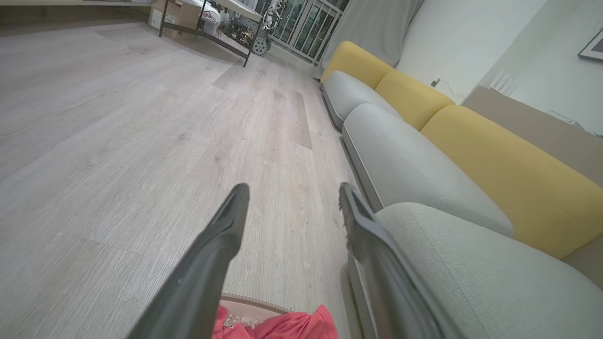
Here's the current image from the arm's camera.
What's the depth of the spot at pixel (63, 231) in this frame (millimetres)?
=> Approximately 494 millimetres.
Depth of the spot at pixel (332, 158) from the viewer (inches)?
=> Roughly 59 inches from the viewpoint.
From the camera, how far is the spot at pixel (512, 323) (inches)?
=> The depth is 15 inches.
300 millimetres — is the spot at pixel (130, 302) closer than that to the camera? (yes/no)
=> no
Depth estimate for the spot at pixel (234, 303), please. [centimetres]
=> That's 41 centimetres.
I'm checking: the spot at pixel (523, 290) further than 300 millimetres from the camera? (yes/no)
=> yes
